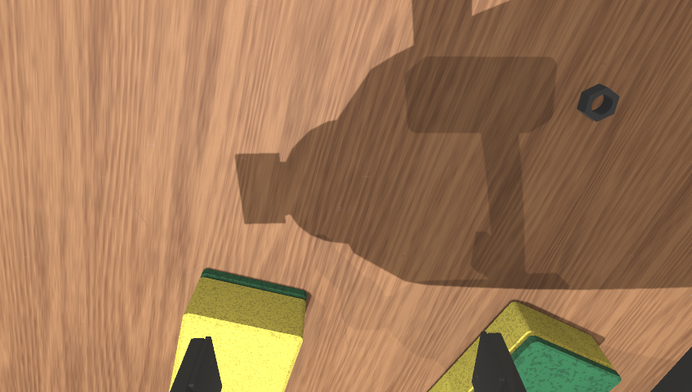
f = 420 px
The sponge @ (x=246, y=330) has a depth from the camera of 19.4 centimeters.
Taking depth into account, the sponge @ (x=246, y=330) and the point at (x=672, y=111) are 21.4 centimeters apart.
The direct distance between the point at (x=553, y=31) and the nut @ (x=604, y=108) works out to 4.1 centimeters.
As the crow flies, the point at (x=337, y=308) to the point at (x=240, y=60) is 13.8 centimeters.
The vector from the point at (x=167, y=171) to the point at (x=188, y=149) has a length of 1.5 centimeters.
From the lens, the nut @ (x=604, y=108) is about 18.2 centimeters away.
